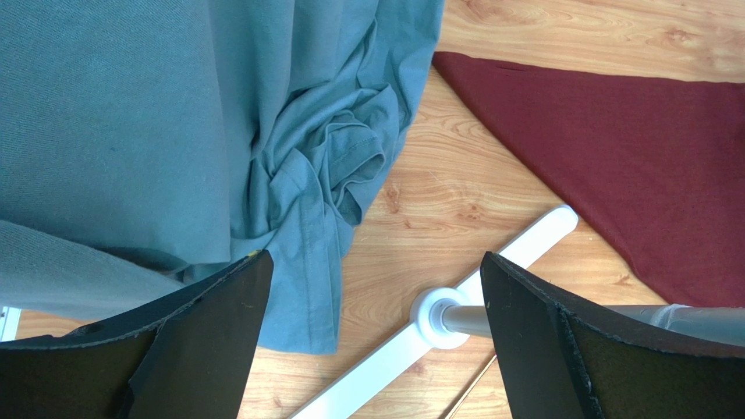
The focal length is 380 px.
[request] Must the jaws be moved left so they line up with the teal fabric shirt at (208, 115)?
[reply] yes
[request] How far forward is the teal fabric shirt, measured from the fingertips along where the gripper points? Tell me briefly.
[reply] Roughly 2.6 inches.
